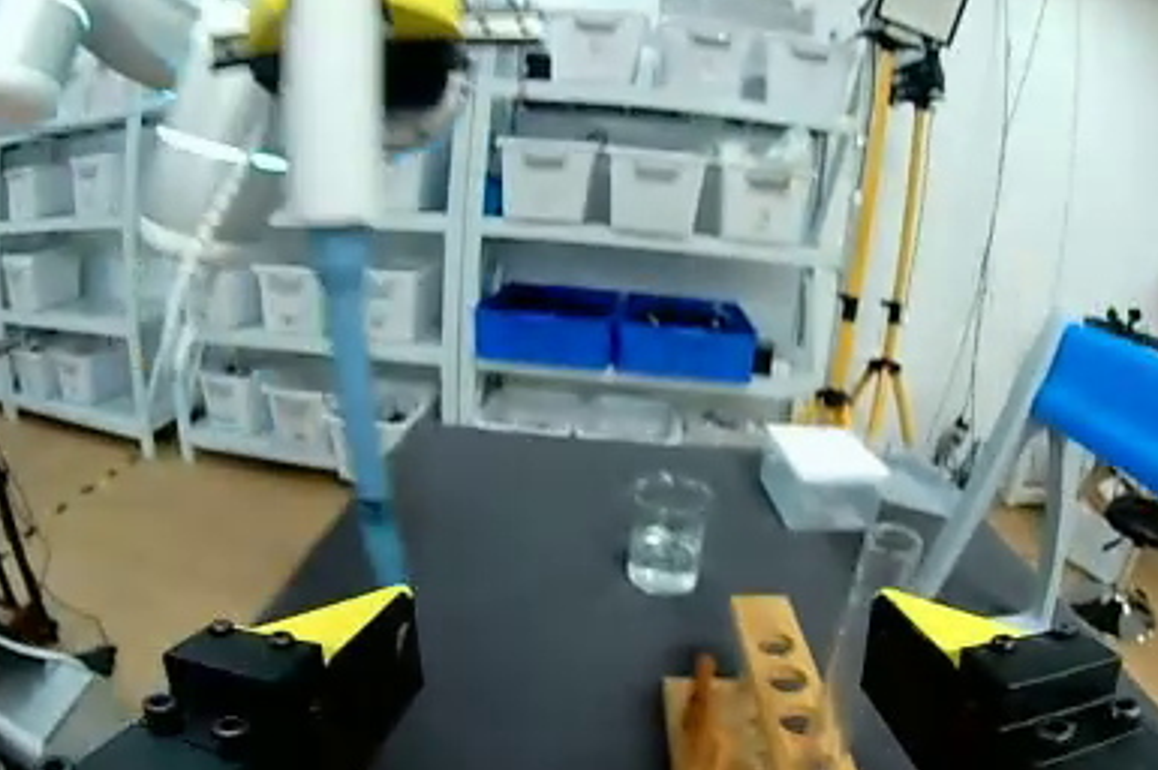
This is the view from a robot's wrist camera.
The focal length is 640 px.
1. Does the white box at (545,169) fit in 0.12 m of space side to side? Return a boolean.
false
